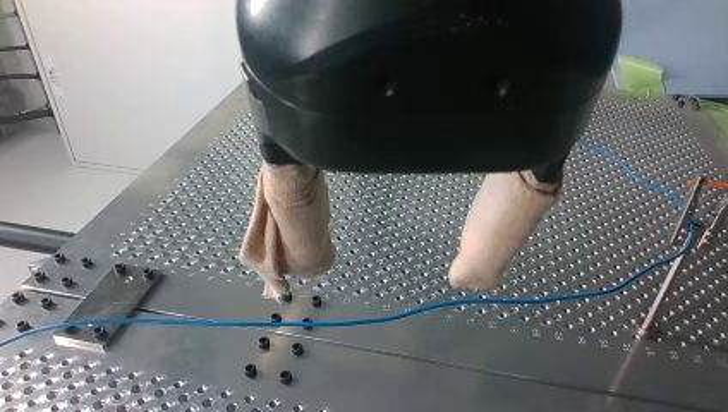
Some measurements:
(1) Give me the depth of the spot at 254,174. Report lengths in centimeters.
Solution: That's 69.3 cm.
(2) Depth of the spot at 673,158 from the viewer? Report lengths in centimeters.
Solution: Maybe 76.6 cm.
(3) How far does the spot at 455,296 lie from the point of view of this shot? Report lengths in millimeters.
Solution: That's 517 mm.
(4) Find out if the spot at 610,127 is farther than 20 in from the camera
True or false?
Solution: True
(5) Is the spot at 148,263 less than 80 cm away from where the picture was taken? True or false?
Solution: True
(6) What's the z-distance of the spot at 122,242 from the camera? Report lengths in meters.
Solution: The depth is 0.565 m.
